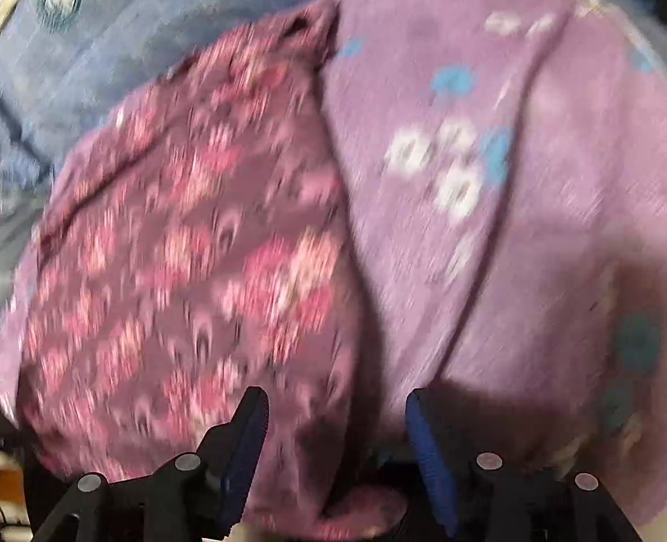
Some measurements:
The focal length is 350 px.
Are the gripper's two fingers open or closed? Open
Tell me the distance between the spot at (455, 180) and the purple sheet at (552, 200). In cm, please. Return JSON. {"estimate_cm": 4.3}
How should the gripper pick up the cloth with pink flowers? Pinch an edge and lift gently
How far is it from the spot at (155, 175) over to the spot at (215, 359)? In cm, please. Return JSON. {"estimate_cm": 17.4}
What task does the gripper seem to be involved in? Handling or folding fabric
